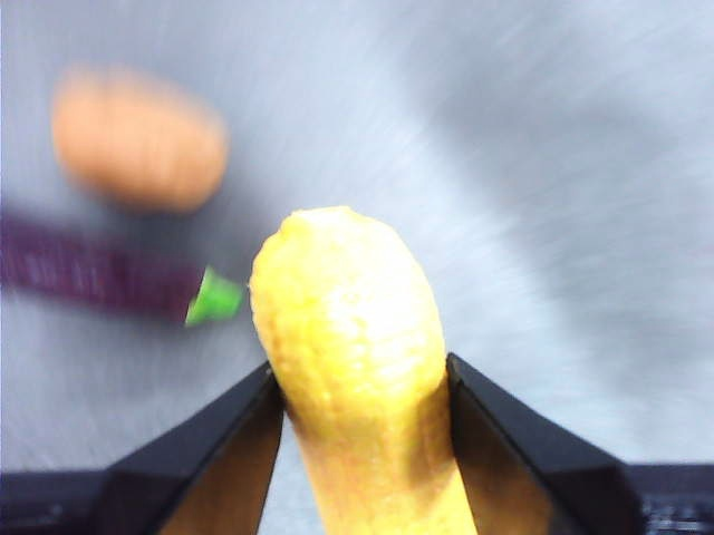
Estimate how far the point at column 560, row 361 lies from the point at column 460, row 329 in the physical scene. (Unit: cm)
about 7.8 cm

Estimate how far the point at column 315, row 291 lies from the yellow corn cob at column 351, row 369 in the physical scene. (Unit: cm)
about 2.2 cm

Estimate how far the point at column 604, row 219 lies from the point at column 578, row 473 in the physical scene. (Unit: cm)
about 36.8 cm

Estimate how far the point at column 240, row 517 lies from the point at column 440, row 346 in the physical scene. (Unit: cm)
about 7.0 cm

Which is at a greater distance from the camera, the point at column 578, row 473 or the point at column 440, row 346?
the point at column 440, row 346

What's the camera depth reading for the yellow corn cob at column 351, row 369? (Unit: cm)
about 13.1 cm

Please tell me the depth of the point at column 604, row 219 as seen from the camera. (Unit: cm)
about 42.8 cm

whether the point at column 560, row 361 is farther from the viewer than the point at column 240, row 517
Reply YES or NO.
YES

